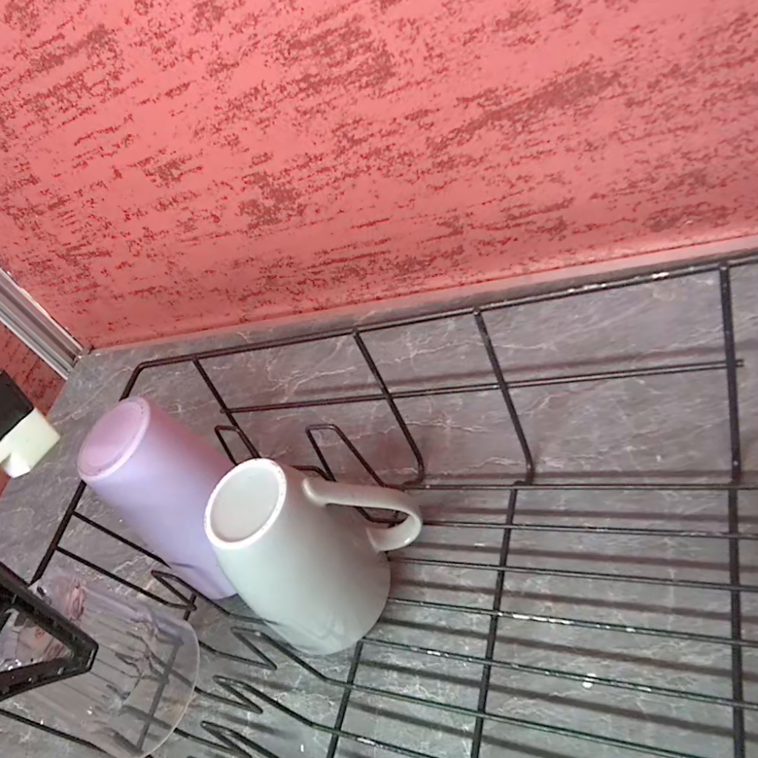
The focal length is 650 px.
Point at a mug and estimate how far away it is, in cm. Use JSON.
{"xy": [296, 547], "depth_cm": 34.0}
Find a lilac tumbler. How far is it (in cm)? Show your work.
Pixel: (155, 470)
Opposite edges: (138, 536), (220, 450)
Apparent span = √((220 - 138)² + (536 - 450)²) = 119 px
Actual span ≈ 7.3 cm
Distance from the camera = focal length × actual span / apparent span = 650 × 7.3 / 119 = 39.9 cm
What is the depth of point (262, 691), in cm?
43.6
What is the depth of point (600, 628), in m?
0.346
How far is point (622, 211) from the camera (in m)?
0.469
